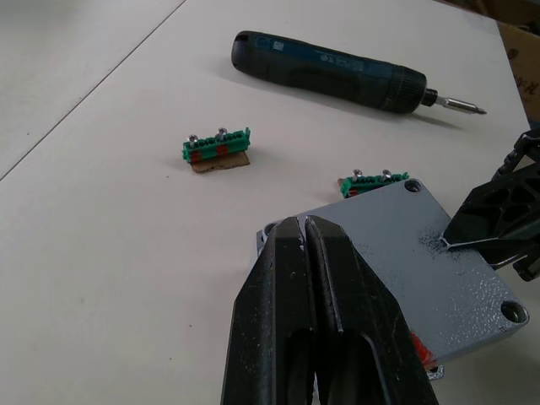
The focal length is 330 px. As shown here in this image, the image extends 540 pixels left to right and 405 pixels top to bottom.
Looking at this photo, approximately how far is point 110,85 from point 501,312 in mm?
290

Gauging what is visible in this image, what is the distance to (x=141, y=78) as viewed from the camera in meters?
0.276

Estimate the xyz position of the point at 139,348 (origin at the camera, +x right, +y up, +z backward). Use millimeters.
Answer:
(-64, -72, -160)

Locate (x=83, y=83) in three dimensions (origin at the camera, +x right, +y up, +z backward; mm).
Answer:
(-149, 93, -260)

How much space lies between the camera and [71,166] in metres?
0.215

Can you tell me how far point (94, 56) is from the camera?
11.08 inches

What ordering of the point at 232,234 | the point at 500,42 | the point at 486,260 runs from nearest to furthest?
the point at 486,260
the point at 232,234
the point at 500,42

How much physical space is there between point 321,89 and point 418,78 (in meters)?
0.083

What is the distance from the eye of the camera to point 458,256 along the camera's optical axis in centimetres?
13.0

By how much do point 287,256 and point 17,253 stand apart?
17.6 cm

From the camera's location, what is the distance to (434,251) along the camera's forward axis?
131 mm

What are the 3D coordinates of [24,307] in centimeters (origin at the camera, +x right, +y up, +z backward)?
(-12.1, -5.2, -16.2)

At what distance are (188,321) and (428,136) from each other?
0.253m

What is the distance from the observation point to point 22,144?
218 mm

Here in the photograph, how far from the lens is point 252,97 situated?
28.6cm

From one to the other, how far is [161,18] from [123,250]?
0.257 m

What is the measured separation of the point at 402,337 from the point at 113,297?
0.515 ft

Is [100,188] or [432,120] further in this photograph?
[432,120]

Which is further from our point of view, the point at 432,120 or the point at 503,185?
the point at 432,120

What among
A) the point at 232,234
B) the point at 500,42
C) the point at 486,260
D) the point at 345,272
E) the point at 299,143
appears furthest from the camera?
the point at 500,42

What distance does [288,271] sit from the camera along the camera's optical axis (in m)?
0.067

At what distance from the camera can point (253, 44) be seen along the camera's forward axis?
0.278 meters

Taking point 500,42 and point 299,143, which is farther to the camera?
point 500,42
